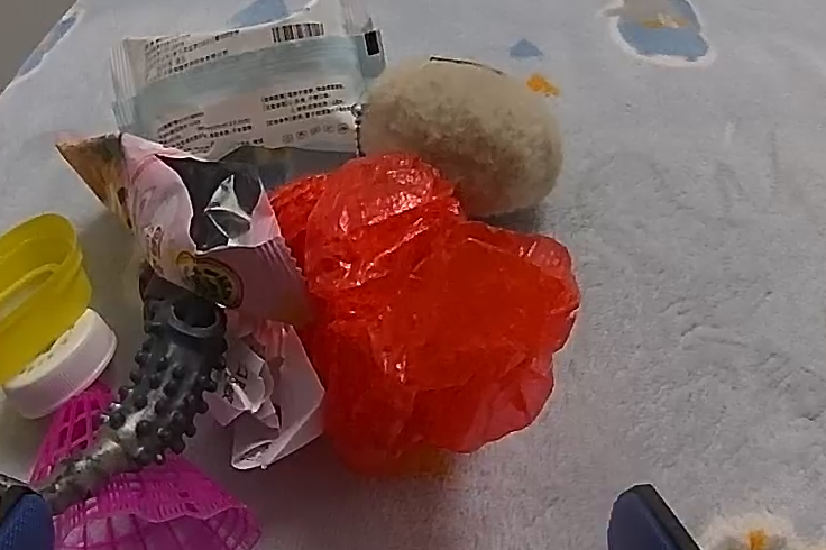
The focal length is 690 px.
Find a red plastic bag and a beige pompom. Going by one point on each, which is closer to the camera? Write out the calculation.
Red plastic bag: at (442, 320), depth ≈ 12.1 cm
Beige pompom: at (468, 118), depth ≈ 18.1 cm
Comparison: 12.1 < 18.1
Closer: red plastic bag
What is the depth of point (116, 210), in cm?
23.5
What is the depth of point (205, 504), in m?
0.154
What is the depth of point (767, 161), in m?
0.231
